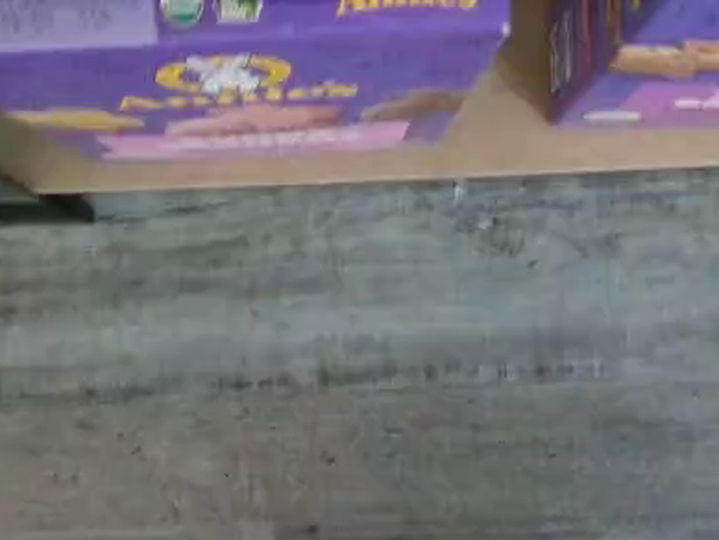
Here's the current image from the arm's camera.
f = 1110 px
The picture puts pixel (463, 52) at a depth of 277 mm.
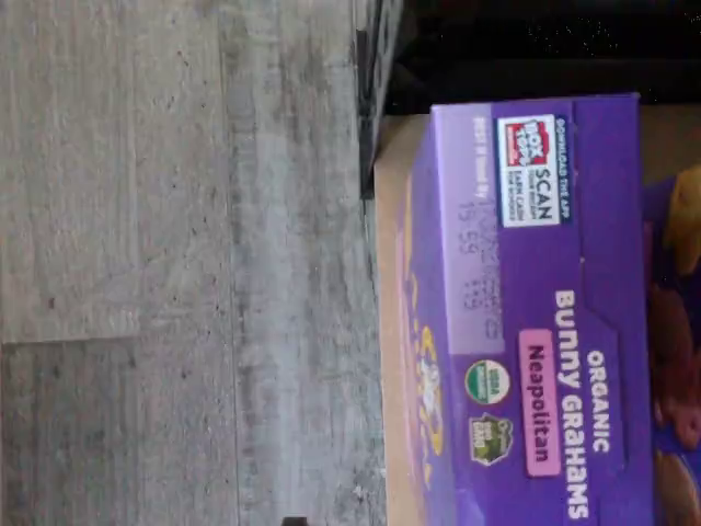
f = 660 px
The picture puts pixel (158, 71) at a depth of 424 mm.
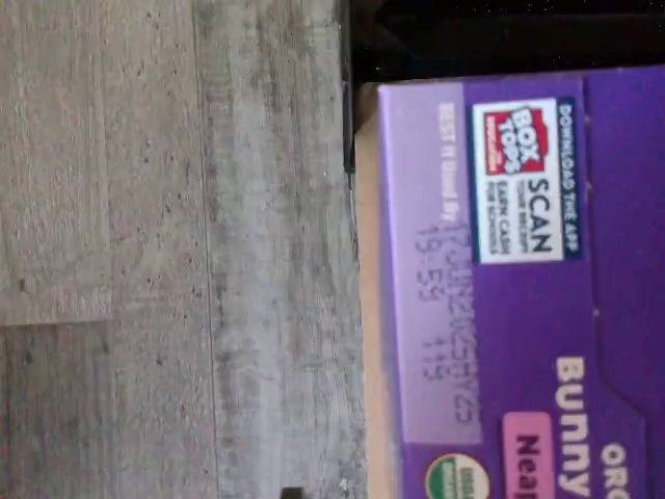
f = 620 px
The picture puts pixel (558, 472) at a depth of 96 mm.
